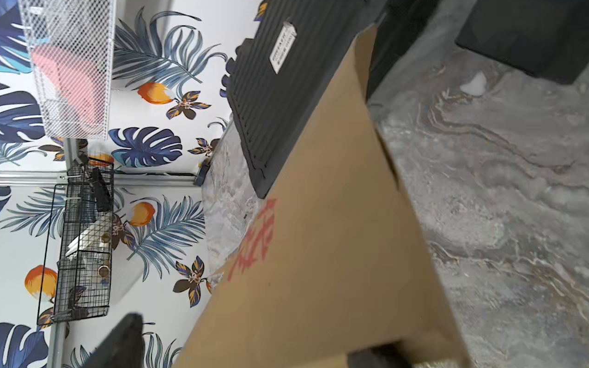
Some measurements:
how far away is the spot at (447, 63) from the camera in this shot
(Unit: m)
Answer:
0.331 m
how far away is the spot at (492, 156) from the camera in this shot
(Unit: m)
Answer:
0.298 m
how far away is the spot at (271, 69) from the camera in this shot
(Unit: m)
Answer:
0.477 m
